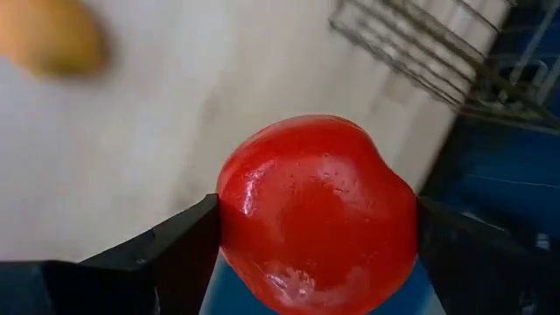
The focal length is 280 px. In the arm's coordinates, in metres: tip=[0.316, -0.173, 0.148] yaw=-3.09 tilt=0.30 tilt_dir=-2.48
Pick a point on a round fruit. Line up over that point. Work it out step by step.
Round fruit: at (317, 213)
Spot straight below the gripper: (308, 209)
Error right in the image ~ -0.004 m
Error up in the image ~ 0.006 m
Image right, in the arm's axes = (cos(yaw), sin(yaw)) = (cos(-3.09), sin(-3.09)) = (-0.999, -0.052)
Image up, in the arm's axes = (-sin(yaw), cos(yaw)) = (0.052, -0.999)
Move = error right * image right + error up * image up = -0.004 * (-0.999, -0.052) + 0.006 * (0.052, -0.999) = (0.004, -0.006) m
Goal = tip + move = (0.316, -0.173) + (0.004, -0.006) = (0.320, -0.179) m
Distance to move = sqrt(0.004**2 + (-0.006)**2) = 0.007 m
Lined up before moving (within 0.02 m)? 0.007 < 0.02, so yes
